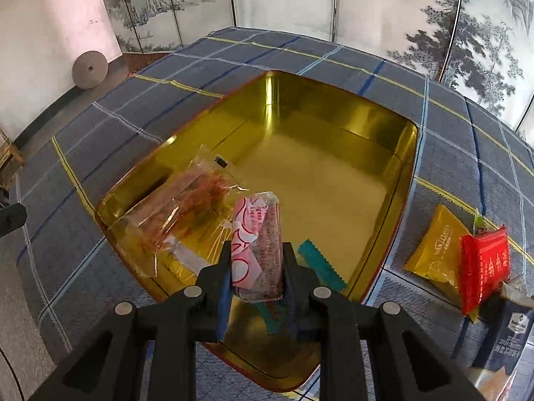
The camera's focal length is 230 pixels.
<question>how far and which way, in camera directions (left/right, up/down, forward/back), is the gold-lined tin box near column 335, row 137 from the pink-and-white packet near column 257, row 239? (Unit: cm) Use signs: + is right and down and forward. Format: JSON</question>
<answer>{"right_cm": 8.5, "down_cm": -7.7, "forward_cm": 13.1}</answer>
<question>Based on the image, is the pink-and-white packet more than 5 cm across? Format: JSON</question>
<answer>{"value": false}</answer>
